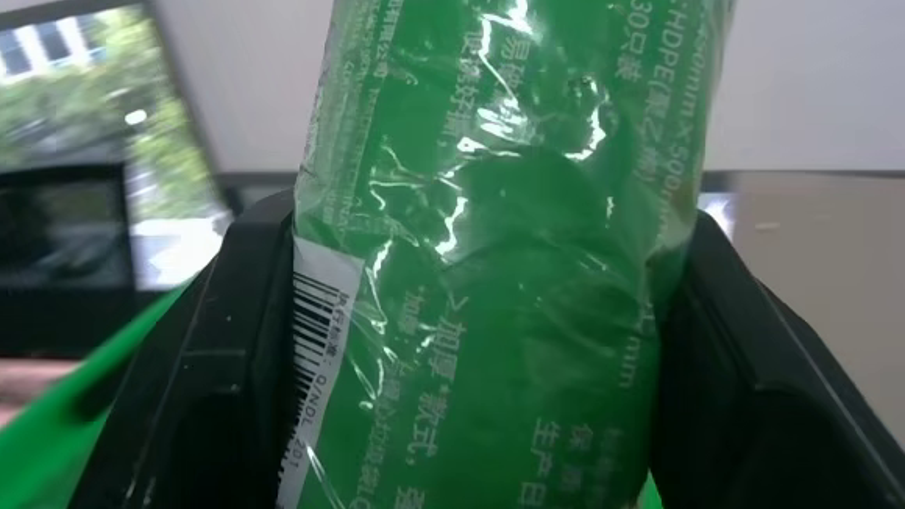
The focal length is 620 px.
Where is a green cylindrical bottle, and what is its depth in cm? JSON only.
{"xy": [501, 175], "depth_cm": 6.1}
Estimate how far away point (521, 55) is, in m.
0.06
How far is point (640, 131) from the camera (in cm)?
6.3
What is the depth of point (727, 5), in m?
0.07
